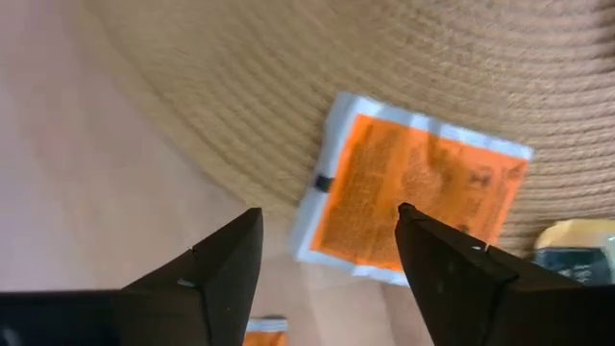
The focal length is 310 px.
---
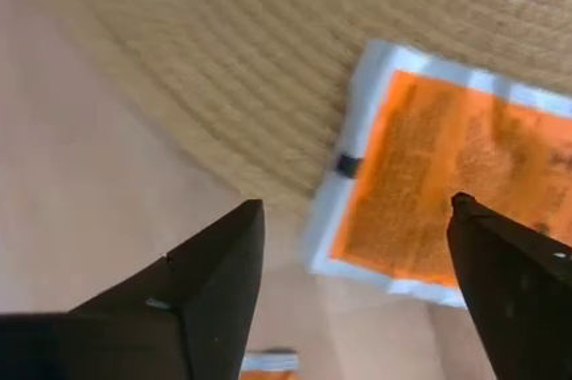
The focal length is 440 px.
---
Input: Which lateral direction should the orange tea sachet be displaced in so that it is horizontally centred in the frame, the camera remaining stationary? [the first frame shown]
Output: Left
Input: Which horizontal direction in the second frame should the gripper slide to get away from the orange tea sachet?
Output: Left
